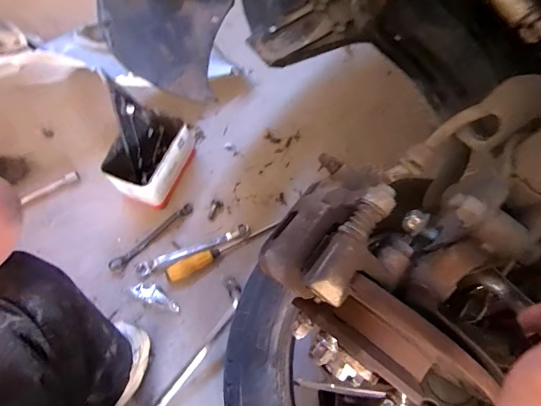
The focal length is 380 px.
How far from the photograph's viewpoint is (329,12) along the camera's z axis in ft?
2.04

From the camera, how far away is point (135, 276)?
0.72 meters

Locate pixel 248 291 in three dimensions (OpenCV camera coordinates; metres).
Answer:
(-0.032, 0.127, 0.546)

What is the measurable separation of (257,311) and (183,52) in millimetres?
404

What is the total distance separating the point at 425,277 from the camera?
30.1 centimetres

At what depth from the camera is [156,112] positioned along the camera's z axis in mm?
768

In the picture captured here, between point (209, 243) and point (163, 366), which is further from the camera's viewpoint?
point (209, 243)

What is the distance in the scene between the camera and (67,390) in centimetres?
37.2

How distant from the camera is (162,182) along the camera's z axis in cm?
73.5

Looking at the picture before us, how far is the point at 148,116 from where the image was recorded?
76.4 cm

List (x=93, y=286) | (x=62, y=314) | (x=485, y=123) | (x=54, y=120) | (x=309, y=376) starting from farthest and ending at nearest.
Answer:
(x=54, y=120) → (x=93, y=286) → (x=309, y=376) → (x=62, y=314) → (x=485, y=123)

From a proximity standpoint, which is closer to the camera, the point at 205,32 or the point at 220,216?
the point at 205,32

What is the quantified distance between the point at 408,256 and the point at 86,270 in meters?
0.68

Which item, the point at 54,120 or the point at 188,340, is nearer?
the point at 188,340

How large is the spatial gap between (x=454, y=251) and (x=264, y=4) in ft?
1.72

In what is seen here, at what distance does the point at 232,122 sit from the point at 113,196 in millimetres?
309

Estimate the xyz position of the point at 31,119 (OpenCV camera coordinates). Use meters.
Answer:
(-0.558, -0.195, 0.883)

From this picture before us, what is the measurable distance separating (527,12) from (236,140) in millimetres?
567

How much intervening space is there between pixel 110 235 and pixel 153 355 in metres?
0.27

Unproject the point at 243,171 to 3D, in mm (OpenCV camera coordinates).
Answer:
(-58, -70, 823)

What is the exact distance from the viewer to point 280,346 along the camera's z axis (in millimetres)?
503

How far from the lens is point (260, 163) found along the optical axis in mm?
828

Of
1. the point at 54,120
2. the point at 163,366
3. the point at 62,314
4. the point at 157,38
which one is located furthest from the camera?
the point at 54,120
